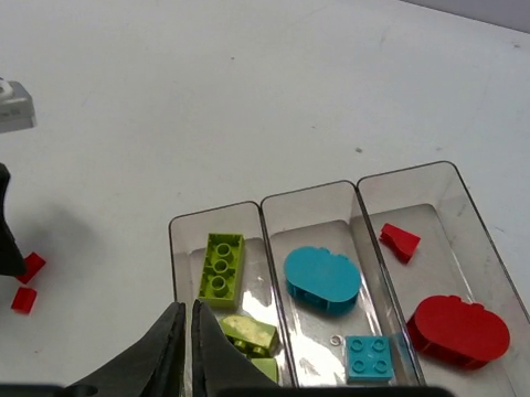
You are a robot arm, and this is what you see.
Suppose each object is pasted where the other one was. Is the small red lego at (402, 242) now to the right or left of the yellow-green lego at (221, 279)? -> left
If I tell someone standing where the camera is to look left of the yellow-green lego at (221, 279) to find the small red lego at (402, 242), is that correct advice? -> no
